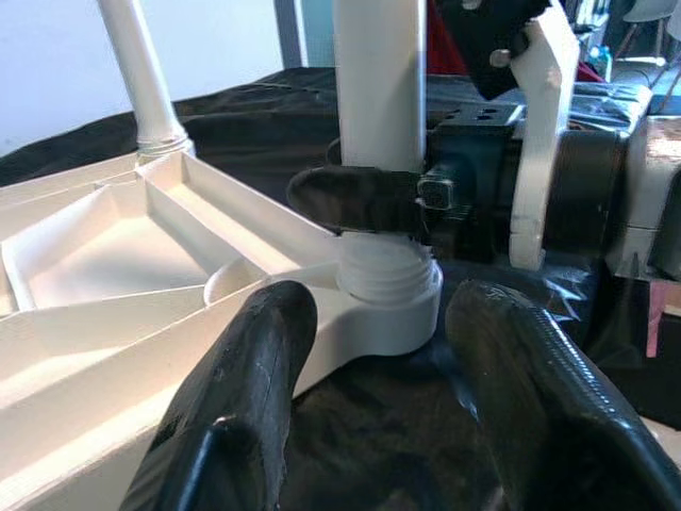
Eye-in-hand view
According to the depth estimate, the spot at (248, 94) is 722 mm from the camera.
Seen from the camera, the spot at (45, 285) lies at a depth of 256 mm.
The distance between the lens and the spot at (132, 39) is 371 mm.
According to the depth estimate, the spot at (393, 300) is 191 mm from the camera.
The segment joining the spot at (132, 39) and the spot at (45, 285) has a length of 232 mm.
